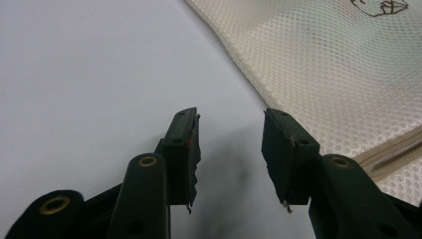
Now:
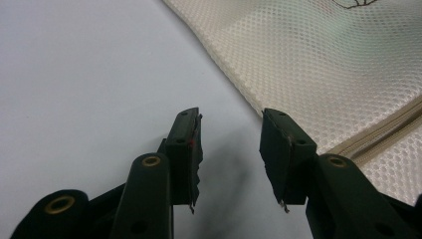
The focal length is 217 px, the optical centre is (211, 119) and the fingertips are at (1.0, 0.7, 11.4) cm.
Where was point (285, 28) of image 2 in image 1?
[308, 34]
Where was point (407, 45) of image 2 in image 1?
out of view
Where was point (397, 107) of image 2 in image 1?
out of view
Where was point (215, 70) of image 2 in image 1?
[236, 72]
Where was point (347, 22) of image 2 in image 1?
[373, 30]
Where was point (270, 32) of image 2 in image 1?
[292, 37]
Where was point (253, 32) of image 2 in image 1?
[275, 36]
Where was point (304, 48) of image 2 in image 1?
[327, 54]
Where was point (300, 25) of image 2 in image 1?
[323, 31]
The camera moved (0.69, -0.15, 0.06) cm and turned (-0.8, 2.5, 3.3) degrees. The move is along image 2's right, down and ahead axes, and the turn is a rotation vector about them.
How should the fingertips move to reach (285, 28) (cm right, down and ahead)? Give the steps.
Match in image 1: (308, 34)
Lens distortion: small
With the camera's turn undone = (308, 34) rotated by (0.8, -2.5, -3.3) degrees = (292, 27)
Parallax in x = 292 - 285 = 7 px, too small to triangulate
Depth ~ 17.9 cm
Right of the camera = (x - centre x) * depth / focal length = (285 - 211) * 17.9 / 217 = 6.1 cm
Down from the camera = (y - centre y) * depth / focal length = (28 - 119) * 17.9 / 217 = -7.5 cm
Offset = (right, down, depth) - fingertips = (6.1, -7.5, 17.9) - (1.0, 0.7, 11.4) = (5.1, -8.2, 6.5) cm
Between the fingers? no
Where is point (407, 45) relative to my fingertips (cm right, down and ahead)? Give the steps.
Match in image 1: out of view, so can't triangulate
Depth ~ 16.6 cm
Right of the camera ~ 15.2 cm
Down from the camera ~ -5.8 cm
Offset = (right, down, depth) - fingertips = (15.2, -5.8, 16.6) - (1.0, 0.7, 11.4) = (14.2, -6.5, 5.2) cm
Between the fingers? no
